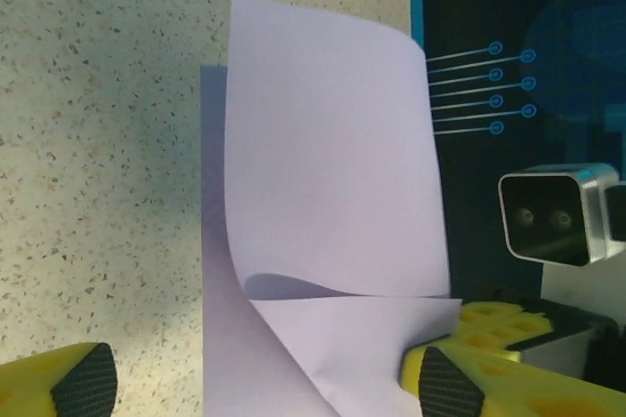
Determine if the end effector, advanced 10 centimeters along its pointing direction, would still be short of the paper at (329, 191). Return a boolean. false
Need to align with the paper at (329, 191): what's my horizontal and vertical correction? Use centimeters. right 2.1 and up 0.6
